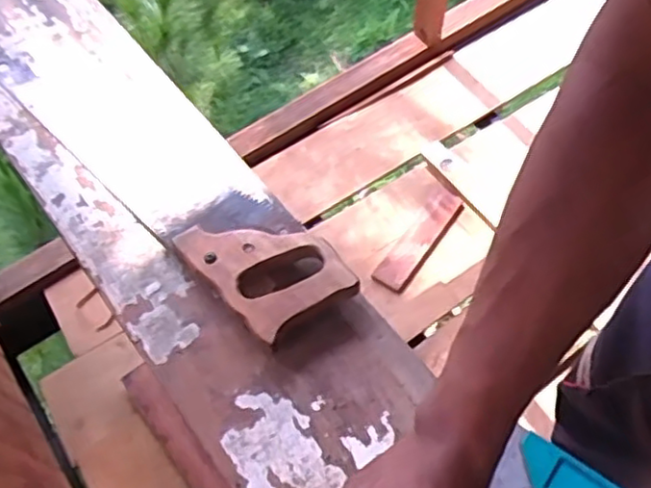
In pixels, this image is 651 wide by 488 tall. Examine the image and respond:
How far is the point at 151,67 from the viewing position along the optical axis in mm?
740

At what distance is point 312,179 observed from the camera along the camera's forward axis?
1455mm

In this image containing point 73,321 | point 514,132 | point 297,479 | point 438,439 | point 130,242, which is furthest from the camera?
point 514,132

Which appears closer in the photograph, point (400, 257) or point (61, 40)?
point (61, 40)

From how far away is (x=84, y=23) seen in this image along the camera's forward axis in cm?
78.4

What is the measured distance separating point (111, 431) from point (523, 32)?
1309 mm

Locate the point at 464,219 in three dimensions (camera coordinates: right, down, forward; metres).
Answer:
(0.289, -0.050, 1.360)

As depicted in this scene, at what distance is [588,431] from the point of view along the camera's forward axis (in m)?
0.80

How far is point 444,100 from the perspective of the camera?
156.2 centimetres

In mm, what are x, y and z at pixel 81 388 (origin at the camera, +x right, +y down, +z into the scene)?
(-457, 270, 1239)

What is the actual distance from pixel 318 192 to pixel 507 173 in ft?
1.34

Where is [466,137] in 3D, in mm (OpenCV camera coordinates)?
(317, -239, 1475)

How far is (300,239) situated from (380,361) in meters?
0.13

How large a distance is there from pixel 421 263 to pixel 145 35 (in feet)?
6.25

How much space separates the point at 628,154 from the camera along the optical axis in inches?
12.73

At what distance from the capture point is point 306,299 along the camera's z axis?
55.8cm

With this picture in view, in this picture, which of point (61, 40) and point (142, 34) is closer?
point (61, 40)

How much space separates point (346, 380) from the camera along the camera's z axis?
0.55 metres

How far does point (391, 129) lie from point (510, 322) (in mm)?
1189

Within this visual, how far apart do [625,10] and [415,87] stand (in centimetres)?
129.4

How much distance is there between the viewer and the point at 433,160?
4.767 feet

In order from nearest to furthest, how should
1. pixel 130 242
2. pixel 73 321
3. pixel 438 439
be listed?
pixel 438 439 < pixel 130 242 < pixel 73 321

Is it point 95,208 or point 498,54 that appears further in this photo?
point 498,54
